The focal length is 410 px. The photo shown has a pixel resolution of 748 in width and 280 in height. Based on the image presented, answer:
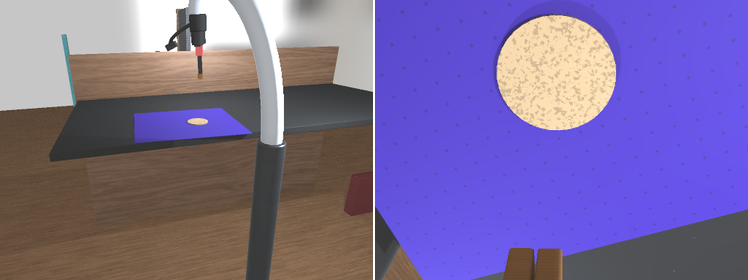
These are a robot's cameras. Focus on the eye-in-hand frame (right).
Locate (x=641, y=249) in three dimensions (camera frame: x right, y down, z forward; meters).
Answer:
(0.073, 0.099, 0.376)

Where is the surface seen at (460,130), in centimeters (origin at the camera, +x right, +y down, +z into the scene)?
(-7.8, -0.7, 32.1)

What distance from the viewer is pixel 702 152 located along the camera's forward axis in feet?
1.08

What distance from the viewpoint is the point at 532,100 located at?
0.30 metres

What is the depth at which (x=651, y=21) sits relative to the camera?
11.11 inches

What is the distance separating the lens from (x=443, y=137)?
324mm

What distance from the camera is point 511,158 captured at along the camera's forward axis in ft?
1.09

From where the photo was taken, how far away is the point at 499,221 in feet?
1.18

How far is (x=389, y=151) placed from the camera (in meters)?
0.33

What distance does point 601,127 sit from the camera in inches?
12.56

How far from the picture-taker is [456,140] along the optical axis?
0.33 meters

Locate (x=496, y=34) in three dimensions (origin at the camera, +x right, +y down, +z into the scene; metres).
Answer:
(-0.045, -0.073, 0.287)
